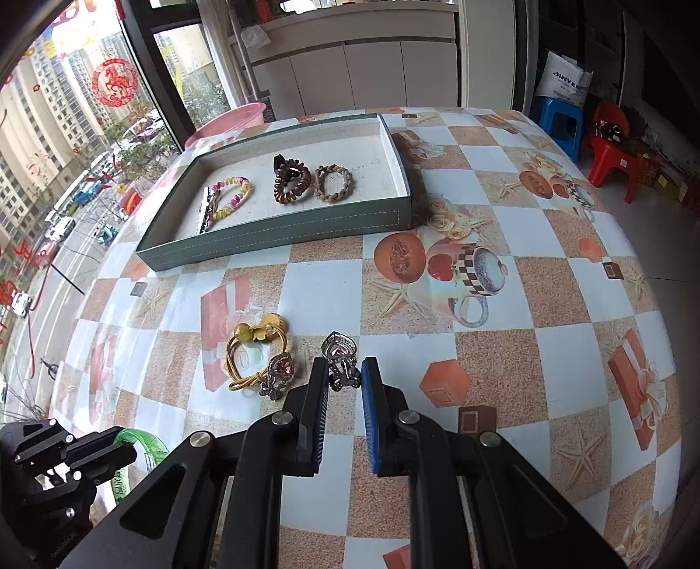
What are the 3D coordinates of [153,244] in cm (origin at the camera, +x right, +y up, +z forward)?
(-22.6, 6.5, 25.9)

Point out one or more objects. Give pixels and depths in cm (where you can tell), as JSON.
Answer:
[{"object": "patterned tablecloth", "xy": [503, 372], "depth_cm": 14.6}, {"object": "grey tray", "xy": [280, 237], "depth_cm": 22.8}, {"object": "beaded bracelet", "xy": [230, 197]}, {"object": "silver heart-shaped clip", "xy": [340, 363], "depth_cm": 12.5}, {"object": "braided band", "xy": [335, 183]}, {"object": "pink basin", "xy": [228, 121], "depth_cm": 100.1}]

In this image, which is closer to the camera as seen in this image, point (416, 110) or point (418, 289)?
point (418, 289)

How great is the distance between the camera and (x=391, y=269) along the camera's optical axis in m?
0.203

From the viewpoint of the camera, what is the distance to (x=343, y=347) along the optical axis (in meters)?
0.128

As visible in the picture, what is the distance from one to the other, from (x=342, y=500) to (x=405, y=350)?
0.103 meters

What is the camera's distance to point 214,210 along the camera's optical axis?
286 mm

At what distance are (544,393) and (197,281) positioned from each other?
30.4cm

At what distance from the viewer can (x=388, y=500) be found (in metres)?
0.120

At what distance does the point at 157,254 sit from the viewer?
0.765ft

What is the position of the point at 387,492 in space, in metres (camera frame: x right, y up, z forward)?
(0.025, -0.110, 0.123)

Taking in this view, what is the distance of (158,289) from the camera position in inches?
9.61

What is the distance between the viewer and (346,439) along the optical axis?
0.145 metres

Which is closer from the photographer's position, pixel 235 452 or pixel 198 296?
pixel 235 452

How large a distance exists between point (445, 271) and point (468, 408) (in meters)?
0.102

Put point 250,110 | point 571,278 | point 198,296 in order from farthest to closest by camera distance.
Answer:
point 250,110 > point 198,296 > point 571,278

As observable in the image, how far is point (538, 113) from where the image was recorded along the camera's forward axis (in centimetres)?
91.8

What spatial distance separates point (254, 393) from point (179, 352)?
86 millimetres
